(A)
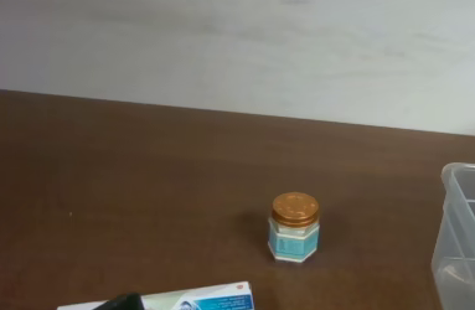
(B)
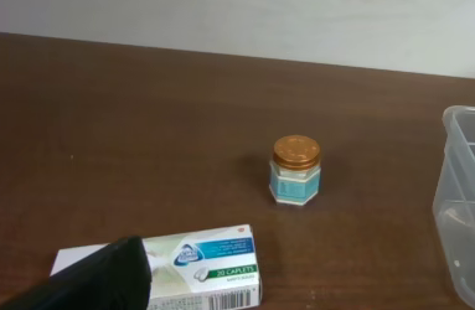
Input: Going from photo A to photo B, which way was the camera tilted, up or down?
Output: Down
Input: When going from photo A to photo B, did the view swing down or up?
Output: Down
